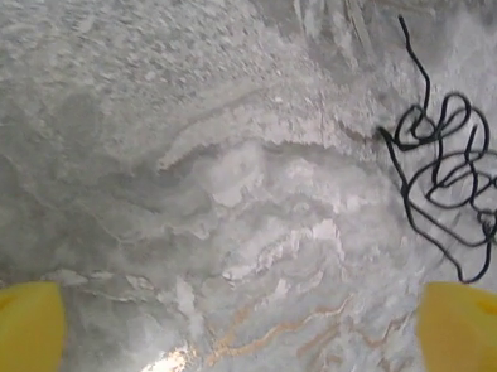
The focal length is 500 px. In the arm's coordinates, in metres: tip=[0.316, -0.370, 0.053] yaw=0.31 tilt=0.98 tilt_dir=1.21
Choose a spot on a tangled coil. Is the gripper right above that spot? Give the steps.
Tangled coil: at (461, 183)
Going straight down, the gripper lands at: (143, 299)
Error right in the picture ≈ 0.176 m
Error up in the picture ≈ 0.044 m
Picture right, in the arm's axes = (cos(yaw), sin(yaw)) = (cos(0.31), sin(0.31)) = (0.952, 0.305)
Picture up, in the arm's axes = (-sin(yaw), cos(yaw)) = (-0.305, 0.952)
Move = error right · picture right + error up · picture up = 0.176 · (0.952, 0.305) + 0.044 · (-0.305, 0.952) = (0.154, 0.096) m
Target = tip + move = (0.316, -0.370) + (0.154, 0.096) = (0.470, -0.274) m
Distance to move = √(0.154² + 0.096²) = 0.181 m
Lined up (within 0.02 m)? 0.181 ≥ 0.02, so no
